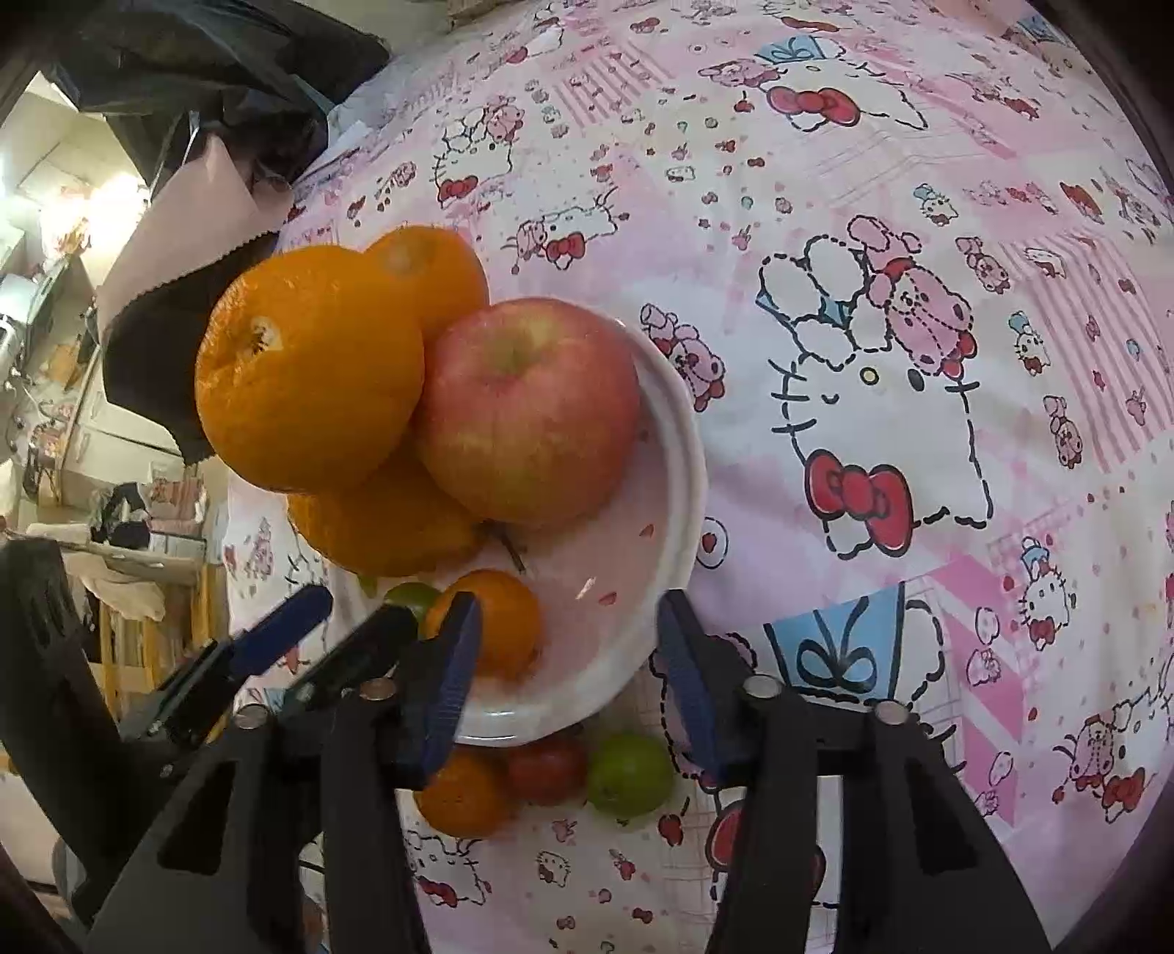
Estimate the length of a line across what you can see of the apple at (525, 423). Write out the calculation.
Physical size ≈ 7.9 cm
Edges: (509, 523), (547, 298)
Size in pixels = √((547 - 509)² + (523 - 298)²) = 228 px
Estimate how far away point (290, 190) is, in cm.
42.1
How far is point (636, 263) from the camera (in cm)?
19.7
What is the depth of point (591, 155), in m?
0.233
